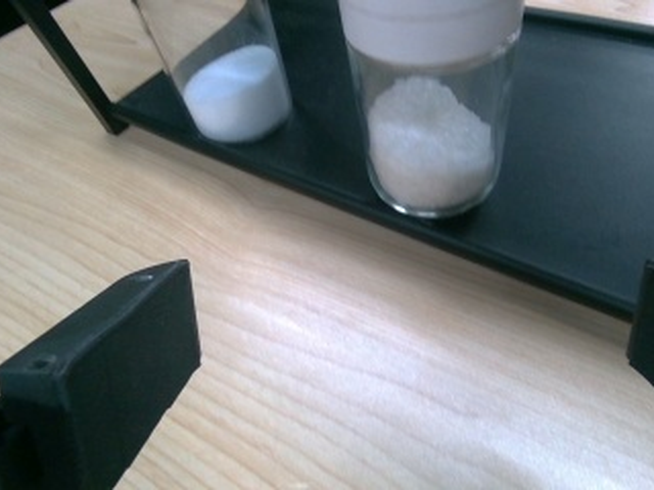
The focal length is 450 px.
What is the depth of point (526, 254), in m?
0.184
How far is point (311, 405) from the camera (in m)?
0.168
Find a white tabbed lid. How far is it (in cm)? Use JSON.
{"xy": [419, 33], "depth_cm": 12.6}
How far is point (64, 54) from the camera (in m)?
0.238
